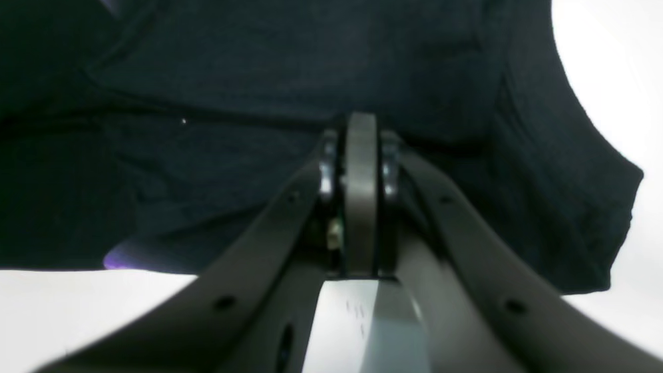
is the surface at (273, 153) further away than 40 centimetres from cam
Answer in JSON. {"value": false}
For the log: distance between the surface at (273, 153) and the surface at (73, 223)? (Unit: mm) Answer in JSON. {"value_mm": 124}
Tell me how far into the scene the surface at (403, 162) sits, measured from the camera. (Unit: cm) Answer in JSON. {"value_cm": 9.5}
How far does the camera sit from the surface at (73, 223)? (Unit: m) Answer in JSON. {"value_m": 0.223}
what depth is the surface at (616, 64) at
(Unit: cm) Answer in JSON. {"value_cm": 16.8}
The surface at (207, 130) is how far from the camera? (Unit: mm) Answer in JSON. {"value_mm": 202}
